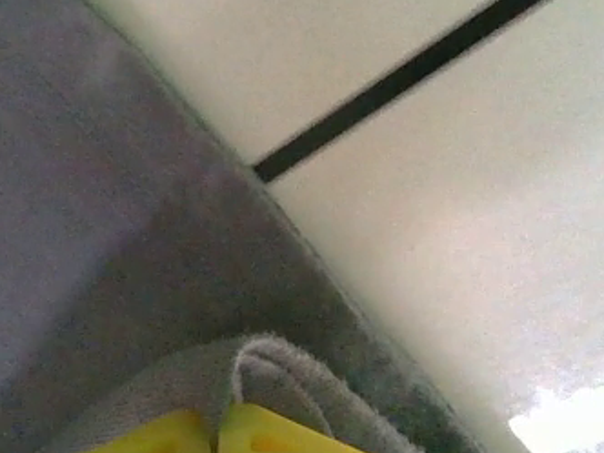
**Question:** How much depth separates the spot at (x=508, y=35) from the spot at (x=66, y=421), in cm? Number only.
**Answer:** 3.3

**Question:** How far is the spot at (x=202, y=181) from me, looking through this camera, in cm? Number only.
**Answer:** 11.3

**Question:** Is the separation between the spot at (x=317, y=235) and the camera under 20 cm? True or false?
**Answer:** true

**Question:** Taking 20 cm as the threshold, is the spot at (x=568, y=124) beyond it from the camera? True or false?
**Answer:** false

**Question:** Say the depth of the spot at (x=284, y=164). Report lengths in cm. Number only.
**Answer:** 11.1

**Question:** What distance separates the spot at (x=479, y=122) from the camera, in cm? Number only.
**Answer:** 10.3

